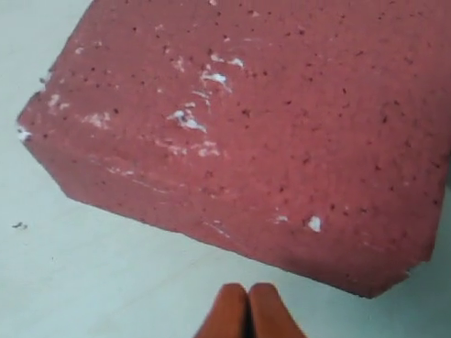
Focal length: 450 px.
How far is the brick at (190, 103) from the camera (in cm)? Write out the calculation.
Real size ≈ 12.1 cm
Edges: (50, 77), (449, 153)
Apparent size = √((449 - 50)² + (153 - 77)²) = 406 px
Distance = focal length × real size / apparent size = 450 × 12.1 / 406 = 13.4 cm
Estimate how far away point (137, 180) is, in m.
0.135
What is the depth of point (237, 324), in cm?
9.3
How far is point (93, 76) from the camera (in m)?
0.139
